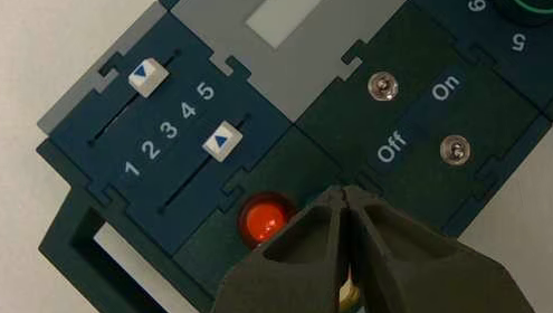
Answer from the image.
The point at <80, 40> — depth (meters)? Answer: About 0.370 m from the camera.
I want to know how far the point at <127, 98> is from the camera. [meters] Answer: Somewhere near 0.279 m.
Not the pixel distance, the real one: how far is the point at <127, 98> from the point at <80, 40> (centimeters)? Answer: 12.3 cm
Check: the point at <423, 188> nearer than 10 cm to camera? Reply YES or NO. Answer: NO.
